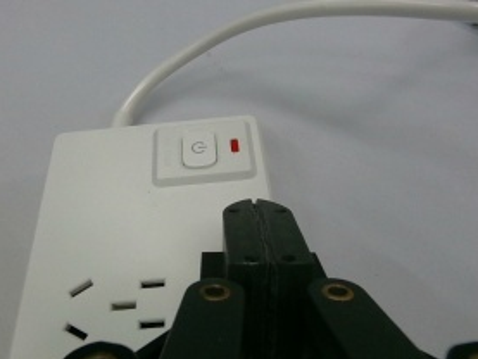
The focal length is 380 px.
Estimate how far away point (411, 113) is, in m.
0.181
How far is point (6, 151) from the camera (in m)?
0.184
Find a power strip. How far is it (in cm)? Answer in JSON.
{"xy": [145, 180], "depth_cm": 14.0}
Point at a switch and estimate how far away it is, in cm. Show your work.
Pixel: (199, 140)
Endpoints: (182, 150), (216, 150)
Apparent size = 216 - 182 = 34 px
Physical size ≈ 1.3 cm
Depth = focal length × physical size / apparent size = 380 × 1.3 / 34 = 14.5 cm
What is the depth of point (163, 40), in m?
0.223
